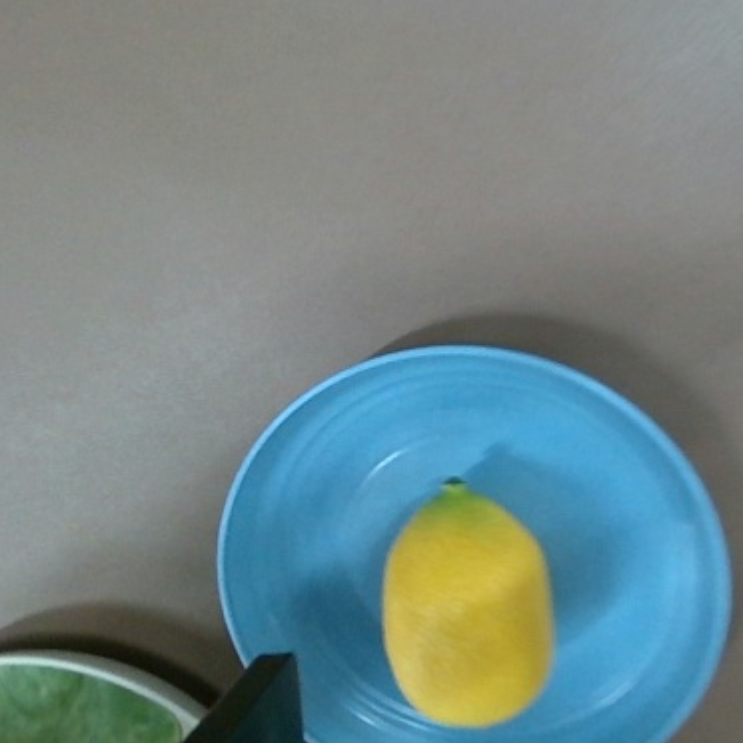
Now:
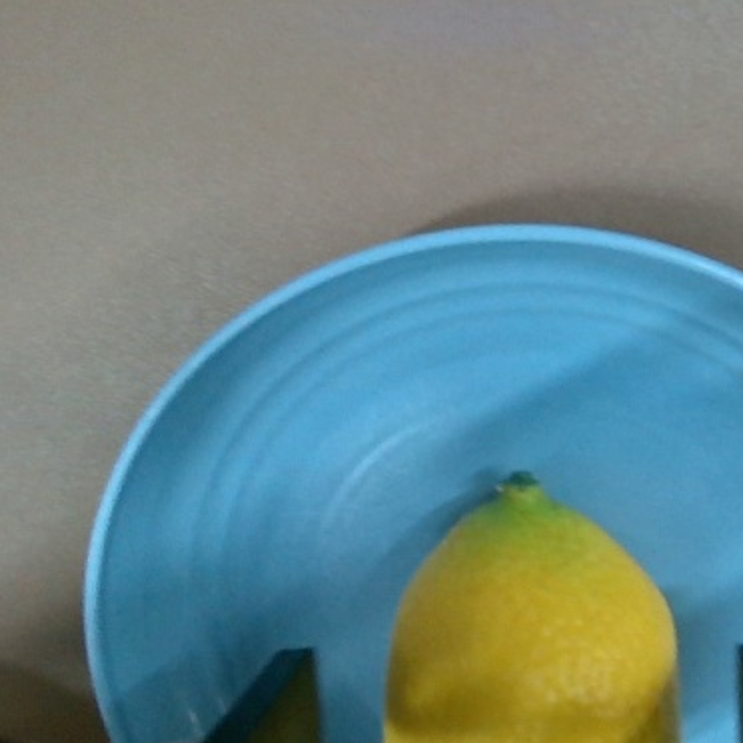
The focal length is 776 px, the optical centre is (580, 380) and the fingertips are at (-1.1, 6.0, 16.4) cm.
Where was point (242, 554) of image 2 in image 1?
[306, 524]
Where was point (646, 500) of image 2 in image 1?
[538, 488]
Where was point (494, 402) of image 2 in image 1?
[449, 434]
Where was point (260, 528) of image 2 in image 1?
[317, 507]
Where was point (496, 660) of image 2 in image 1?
[435, 575]
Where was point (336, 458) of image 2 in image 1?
[360, 466]
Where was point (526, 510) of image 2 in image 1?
[455, 497]
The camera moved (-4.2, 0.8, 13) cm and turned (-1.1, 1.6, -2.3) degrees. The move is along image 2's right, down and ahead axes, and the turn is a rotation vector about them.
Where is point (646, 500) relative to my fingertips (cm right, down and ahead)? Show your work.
Match in image 1: (538, 488)
Lens distortion: small
Without the rotation = (538, 488) rotated by (1.1, -1.6, 2.3) degrees = (512, 471)
Parallax in x = 512 − 646 = -134 px
Pixels from centre = 512 − 580 = -68 px
Depth = (focal length × move right − pixels from centre × move ahead) / parallax = (776 × (-4.2) − (-68) × 13) / (-134) = (-3259.2 − (-884)) / (-134) = -2375.2 / (-134) = 17.7 cm
Right of the camera = (x − centre x) × depth / focal length = (646 − 580) × 17.7 / 776 = 1.5 cm
Down from the camera = (y − centre y) × depth / focal length = (500 − 380) × 17.7 / 776 = 2.7 cm
From the fingertips = (right, down, depth) − fingertips = (1.5, 2.7, 17.7) − (-1.1, 6.0, 16.4) = (2.6, -3.3, 1.3) cm
Between the fingers? no
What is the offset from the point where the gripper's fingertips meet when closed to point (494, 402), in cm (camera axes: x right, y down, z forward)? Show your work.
Match in image 1: (449, 434)
Lens distortion: small
Without the rotation = (449, 434) rotated by (1.1, -1.6, 2.3) degrees = (425, 414)
Parallax in x = 425 − 494 = -69 px
Pixels from centre = 425 − 580 = -155 px
Depth = (focal length × move right − pixels from centre × move ahead) / parallax = (776 × (-4.2) − (-155) × 13) / (-69) = (-3259.2 − (-2015)) / (-69) = -1244.2 / (-69) = 18.0 cm
Right of the camera = (x − centre x) × depth / focal length = (494 − 580) × 18.0 / 776 = -2.0 cm
Down from the camera = (y − centre y) × depth / focal length = (402 − 380) × 18.0 / 776 = 0.5 cm
From the fingertips = (right, down, depth) − fingertips = (-2.0, 0.5, 18.0) − (-1.1, 6.0, 16.4) = (-0.9, -5.5, 1.6) cm
Between the fingers? no
